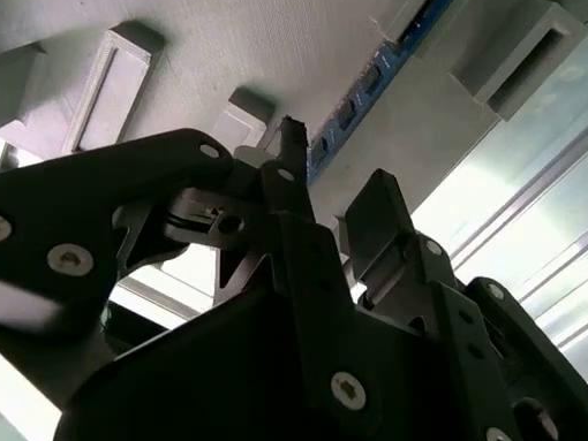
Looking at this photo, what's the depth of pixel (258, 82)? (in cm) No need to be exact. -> 17
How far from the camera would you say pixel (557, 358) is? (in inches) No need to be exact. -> 4
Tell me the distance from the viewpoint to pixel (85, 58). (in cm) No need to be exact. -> 17
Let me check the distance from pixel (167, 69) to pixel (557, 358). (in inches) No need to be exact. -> 6
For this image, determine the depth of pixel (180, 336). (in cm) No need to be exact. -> 7
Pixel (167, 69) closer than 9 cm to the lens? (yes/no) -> no
